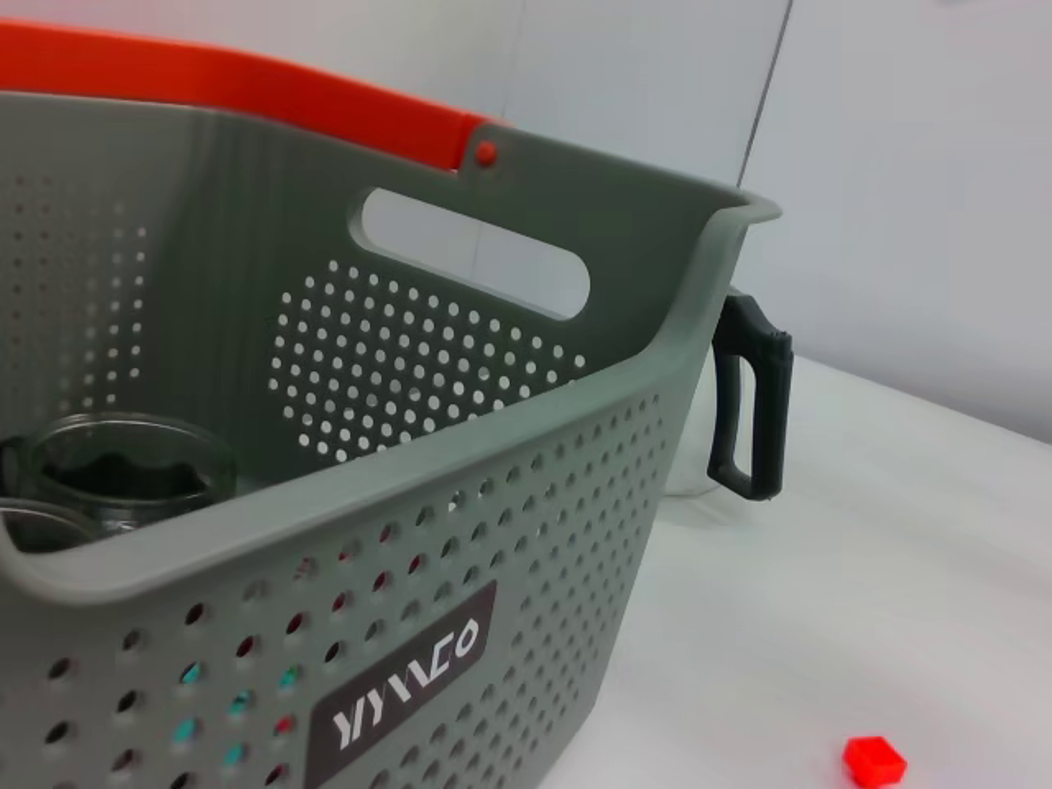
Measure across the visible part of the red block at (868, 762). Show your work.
True size: about 2.2 cm
Edge pixels: (842, 762), (906, 762)
Size in pixels = 906 - 842 = 64 px
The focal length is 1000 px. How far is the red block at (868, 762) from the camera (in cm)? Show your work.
Depth = focal length * true size / size in pixels = 1000 * 2.2 / 64 = 34.4 cm
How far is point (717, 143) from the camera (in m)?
0.87
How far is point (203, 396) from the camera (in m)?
0.45
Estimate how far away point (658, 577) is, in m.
0.48
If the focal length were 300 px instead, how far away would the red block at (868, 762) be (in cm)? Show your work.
Depth = focal length * true size / size in pixels = 300 * 2.2 / 64 = 10.3 cm
